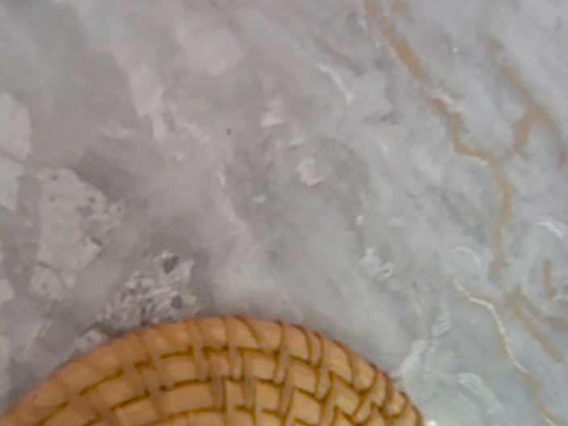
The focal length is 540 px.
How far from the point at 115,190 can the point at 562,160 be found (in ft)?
0.308

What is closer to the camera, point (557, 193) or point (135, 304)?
point (135, 304)

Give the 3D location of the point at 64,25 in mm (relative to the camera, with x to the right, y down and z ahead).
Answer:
(-36, -28, 91)

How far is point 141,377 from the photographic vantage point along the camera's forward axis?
0.296 ft

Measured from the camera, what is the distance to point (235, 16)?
100 millimetres

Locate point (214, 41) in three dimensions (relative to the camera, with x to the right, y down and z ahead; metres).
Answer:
(-0.013, -0.027, 0.099)

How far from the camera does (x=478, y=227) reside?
0.118 m

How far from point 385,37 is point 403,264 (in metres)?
0.041

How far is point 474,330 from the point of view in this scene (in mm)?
118

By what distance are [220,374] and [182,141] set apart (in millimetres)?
40

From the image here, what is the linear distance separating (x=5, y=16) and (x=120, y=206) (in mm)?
33

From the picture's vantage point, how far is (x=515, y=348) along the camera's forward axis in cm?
12.2

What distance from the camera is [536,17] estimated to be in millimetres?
120

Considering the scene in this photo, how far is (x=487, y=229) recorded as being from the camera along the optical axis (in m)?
0.118

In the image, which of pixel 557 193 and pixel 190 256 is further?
pixel 557 193

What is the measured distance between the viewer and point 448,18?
114 mm

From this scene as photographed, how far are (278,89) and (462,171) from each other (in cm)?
4.2

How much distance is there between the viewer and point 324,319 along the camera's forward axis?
4.22 inches

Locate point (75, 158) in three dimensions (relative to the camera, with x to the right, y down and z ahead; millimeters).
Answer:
(-36, -8, 92)

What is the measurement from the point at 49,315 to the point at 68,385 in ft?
0.040

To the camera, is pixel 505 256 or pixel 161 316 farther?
pixel 505 256
